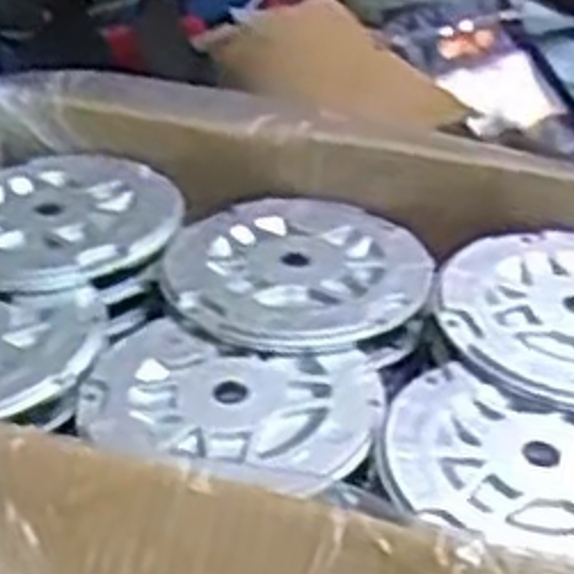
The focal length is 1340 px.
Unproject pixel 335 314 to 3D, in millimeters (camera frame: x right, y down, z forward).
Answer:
(23, 13, 650)

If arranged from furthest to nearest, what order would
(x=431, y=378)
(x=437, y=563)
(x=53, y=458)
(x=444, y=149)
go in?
(x=444, y=149), (x=431, y=378), (x=53, y=458), (x=437, y=563)

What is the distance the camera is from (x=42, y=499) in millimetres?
547

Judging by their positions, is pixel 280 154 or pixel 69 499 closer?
pixel 69 499

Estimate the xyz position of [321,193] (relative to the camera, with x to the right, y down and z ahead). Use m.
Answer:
(0.019, -0.052, 0.738)

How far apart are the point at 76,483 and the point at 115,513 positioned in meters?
0.021

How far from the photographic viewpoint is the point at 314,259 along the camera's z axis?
69.3 cm

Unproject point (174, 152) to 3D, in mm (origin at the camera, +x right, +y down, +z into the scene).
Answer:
(-64, -77, 759)

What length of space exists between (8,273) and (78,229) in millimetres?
49

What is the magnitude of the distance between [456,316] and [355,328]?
0.159 feet

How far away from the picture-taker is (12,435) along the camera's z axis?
555 millimetres

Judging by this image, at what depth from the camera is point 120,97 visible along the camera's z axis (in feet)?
2.483

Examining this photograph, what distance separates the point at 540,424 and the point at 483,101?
545 millimetres

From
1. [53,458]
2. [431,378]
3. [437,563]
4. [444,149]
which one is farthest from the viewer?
[444,149]

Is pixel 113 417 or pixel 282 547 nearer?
pixel 282 547

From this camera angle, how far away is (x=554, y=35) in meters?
1.173

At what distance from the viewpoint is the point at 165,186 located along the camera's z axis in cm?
74.8

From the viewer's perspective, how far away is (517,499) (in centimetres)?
55.6

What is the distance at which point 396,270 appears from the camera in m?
0.679

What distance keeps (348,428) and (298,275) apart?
11.7 cm

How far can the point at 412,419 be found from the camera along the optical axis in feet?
1.944

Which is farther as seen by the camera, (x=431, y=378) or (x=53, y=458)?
(x=431, y=378)

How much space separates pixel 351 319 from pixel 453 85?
1.549ft
